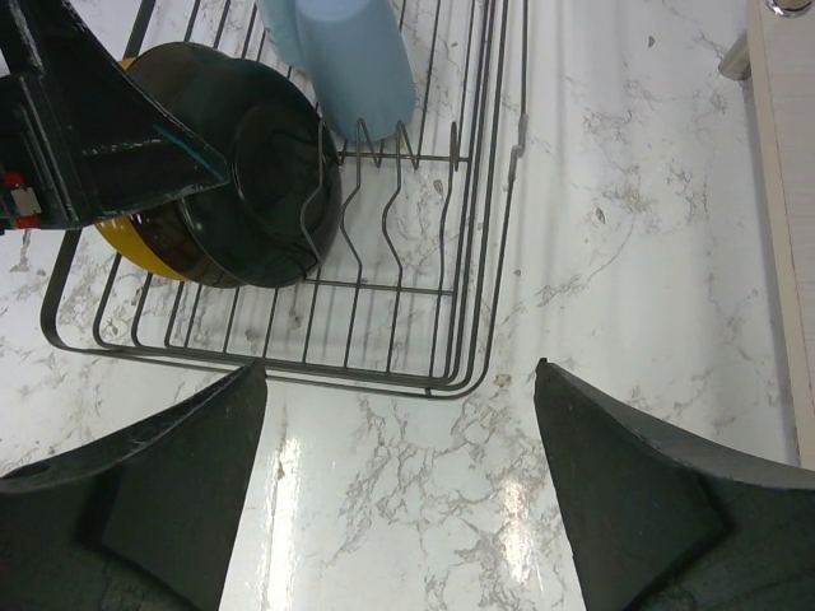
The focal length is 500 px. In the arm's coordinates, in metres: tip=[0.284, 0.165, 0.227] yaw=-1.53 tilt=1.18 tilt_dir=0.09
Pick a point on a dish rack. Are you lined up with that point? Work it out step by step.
Dish rack: at (391, 317)
Spot straight below the gripper: (434, 430)
Error right in the picture ≈ -0.030 m
Error up in the picture ≈ 0.082 m
Picture right, in the arm's axes = (cos(yaw), sin(yaw)) = (cos(-1.53), sin(-1.53)) = (0.041, -0.999)
Picture up, in the arm's axes = (-sin(yaw), cos(yaw)) = (0.999, 0.041)
Move = error right × picture right + error up × picture up = -0.030 × (0.041, -0.999) + 0.082 × (0.999, 0.041) = (0.081, 0.033) m
Goal = tip + move = (0.284, 0.165) + (0.081, 0.033) = (0.365, 0.198) m
Distance to move = √(0.081² + 0.033²) = 0.087 m
Lined up (within 0.02 m)? 0.087 ≥ 0.02, so no
